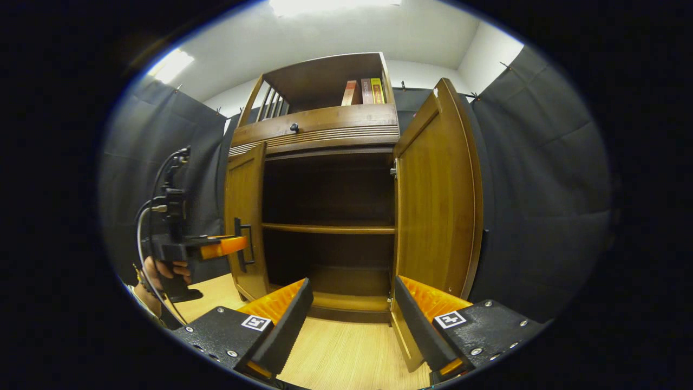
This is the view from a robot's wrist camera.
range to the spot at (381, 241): 785 millimetres.
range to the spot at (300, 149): 469 millimetres.
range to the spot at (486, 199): 788 millimetres.
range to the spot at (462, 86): 888 millimetres.
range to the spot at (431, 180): 216 millimetres.
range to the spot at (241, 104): 1275 millimetres.
